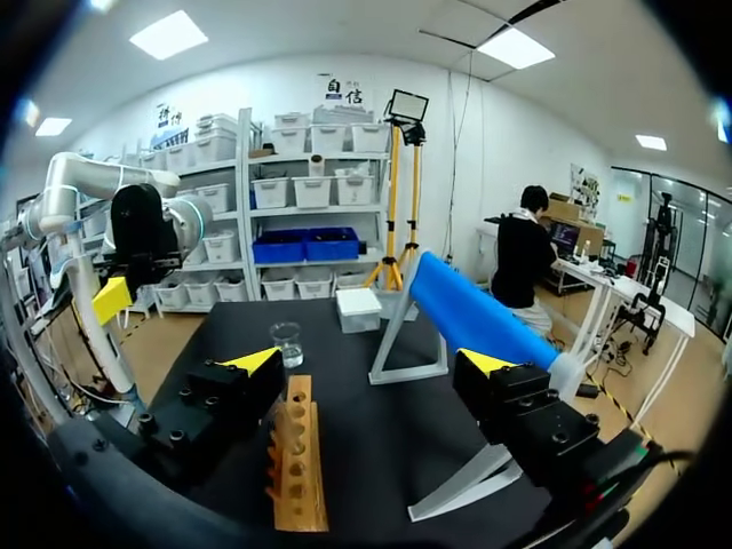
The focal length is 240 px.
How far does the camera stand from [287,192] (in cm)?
177.8

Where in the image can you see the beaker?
(286, 342)

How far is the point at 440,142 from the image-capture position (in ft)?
7.462

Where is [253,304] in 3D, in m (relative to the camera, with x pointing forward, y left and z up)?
(0.728, 0.390, -0.126)

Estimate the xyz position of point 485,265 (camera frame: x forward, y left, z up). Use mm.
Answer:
(2870, -1482, 13)

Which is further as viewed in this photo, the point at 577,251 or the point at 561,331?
the point at 561,331

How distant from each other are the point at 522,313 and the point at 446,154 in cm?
180.9

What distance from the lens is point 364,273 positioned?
2.369 m

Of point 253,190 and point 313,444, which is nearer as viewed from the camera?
point 313,444

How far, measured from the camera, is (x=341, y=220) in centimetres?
238.7

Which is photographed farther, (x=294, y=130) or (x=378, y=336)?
(x=294, y=130)

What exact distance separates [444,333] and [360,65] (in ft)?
8.812

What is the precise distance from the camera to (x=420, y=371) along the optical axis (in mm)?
453

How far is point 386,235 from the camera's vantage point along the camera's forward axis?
2400mm

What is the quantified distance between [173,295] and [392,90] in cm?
295.8

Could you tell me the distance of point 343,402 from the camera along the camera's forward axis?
391mm

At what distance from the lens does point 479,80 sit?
6.799 feet

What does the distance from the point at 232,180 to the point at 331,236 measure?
1.126 meters
